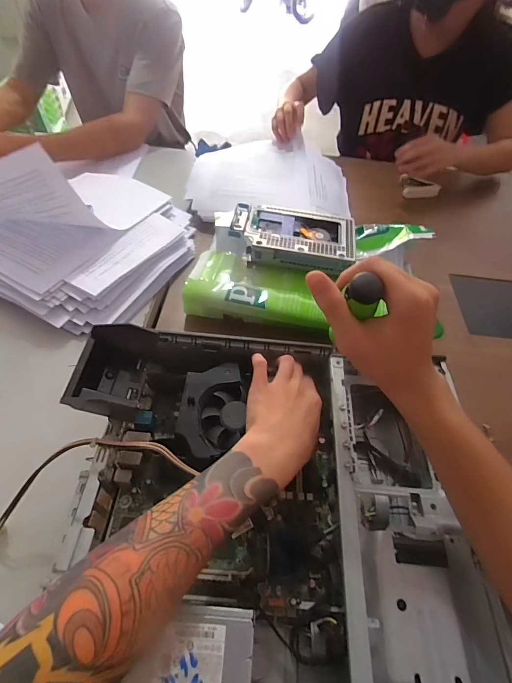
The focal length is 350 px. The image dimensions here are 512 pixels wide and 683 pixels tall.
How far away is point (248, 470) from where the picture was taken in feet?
0.967

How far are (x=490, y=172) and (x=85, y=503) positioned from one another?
121.2cm

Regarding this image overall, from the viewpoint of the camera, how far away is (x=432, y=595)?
11.86 inches

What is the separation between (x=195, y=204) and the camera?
2.250ft

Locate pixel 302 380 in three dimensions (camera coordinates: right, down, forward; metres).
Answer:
(0.052, 0.043, 0.390)

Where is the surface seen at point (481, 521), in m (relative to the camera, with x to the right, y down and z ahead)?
(0.182, 0.145, 0.281)

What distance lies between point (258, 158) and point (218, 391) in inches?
23.47

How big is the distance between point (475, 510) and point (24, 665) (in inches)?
12.65

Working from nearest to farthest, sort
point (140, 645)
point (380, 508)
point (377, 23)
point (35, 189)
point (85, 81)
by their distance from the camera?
point (140, 645), point (380, 508), point (35, 189), point (377, 23), point (85, 81)

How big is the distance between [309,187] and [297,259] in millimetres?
277

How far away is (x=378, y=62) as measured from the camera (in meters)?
0.936

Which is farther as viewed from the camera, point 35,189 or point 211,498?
point 35,189

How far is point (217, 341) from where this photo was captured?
413 millimetres

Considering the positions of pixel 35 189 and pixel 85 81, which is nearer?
pixel 35 189

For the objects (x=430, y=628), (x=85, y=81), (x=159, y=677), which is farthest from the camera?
(x=85, y=81)

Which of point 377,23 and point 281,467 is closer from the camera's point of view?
point 281,467

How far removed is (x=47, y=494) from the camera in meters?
0.380

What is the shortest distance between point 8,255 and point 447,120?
1070 millimetres

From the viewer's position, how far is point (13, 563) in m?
0.352

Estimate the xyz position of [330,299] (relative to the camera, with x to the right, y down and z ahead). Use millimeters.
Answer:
(56, -32, 264)

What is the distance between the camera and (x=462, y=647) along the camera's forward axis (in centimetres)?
28.2

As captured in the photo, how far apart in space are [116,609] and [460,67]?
1.226 metres

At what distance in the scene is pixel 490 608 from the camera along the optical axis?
30.2 centimetres
